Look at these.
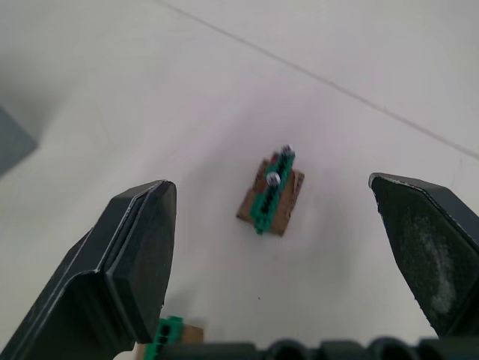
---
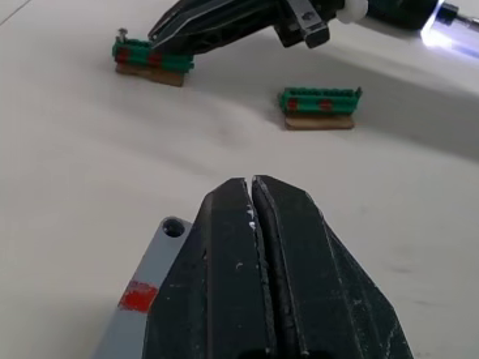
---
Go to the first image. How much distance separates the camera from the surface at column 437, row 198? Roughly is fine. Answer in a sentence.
By my estimate, the surface at column 437, row 198 is 7 cm from the camera.

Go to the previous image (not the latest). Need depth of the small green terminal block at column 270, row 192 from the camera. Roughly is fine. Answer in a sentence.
The camera is separated from the small green terminal block at column 270, row 192 by 14 cm.

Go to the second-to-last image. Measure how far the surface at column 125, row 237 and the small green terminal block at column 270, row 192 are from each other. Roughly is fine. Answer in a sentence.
As the crow flies, the surface at column 125, row 237 to the small green terminal block at column 270, row 192 is 9 cm.

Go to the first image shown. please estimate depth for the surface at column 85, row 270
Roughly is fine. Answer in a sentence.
The distance from the camera to the surface at column 85, row 270 comes out to 6 cm.

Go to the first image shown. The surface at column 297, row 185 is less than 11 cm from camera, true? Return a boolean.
False

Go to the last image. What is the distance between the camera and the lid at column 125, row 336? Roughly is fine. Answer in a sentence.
The distance from the camera to the lid at column 125, row 336 comes out to 14 cm.

